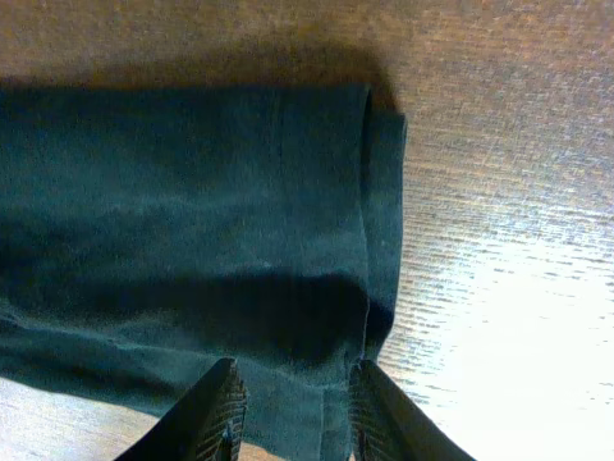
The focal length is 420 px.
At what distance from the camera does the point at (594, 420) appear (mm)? about 146 mm
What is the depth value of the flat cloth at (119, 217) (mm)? about 140 mm
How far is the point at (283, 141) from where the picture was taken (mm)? about 117 mm
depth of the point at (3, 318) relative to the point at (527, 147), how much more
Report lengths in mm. about 58 mm
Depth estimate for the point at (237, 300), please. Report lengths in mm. about 144 mm
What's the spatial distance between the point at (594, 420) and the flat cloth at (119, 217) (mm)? about 179 mm
